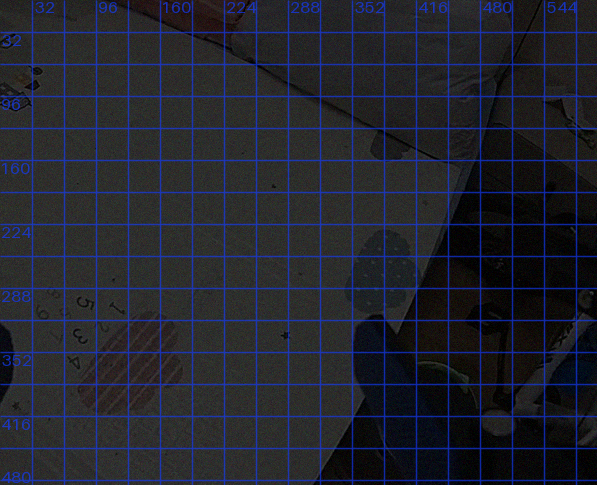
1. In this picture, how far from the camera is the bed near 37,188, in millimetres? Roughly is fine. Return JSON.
{"value_mm": 701}
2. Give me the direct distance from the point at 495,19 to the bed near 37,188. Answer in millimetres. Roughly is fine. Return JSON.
{"value_mm": 858}
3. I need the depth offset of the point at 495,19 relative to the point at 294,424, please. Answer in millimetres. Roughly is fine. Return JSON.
{"value_mm": 181}
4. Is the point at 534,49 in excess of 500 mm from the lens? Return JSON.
{"value": true}
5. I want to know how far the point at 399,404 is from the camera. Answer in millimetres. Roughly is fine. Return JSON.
{"value_mm": 103}
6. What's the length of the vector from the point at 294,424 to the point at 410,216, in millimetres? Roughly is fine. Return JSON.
{"value_mm": 406}
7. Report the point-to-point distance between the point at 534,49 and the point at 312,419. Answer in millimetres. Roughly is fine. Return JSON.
{"value_mm": 1208}
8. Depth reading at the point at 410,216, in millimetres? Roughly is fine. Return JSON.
{"value_mm": 832}
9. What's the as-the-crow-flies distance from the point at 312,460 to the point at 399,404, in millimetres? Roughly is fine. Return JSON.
{"value_mm": 536}
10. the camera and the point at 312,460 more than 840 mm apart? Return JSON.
{"value": false}
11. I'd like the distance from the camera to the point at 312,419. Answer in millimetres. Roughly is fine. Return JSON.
{"value_mm": 613}
